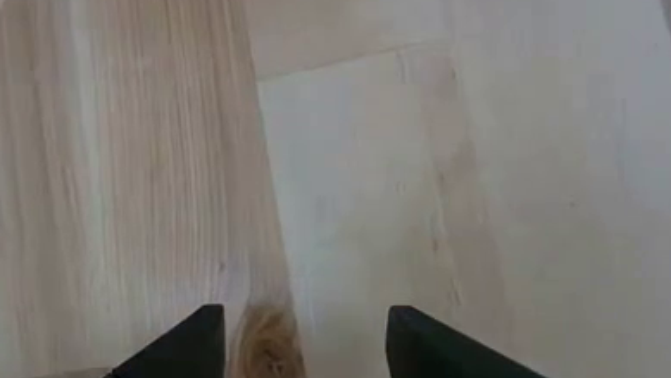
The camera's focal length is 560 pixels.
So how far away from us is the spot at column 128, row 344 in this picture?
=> 119 mm
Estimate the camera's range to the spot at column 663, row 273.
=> 119 mm
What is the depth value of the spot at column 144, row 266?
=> 123 mm
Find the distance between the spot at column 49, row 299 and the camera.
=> 122 mm
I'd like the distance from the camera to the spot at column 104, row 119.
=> 131 mm
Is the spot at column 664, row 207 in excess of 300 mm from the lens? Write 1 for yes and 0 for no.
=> 0
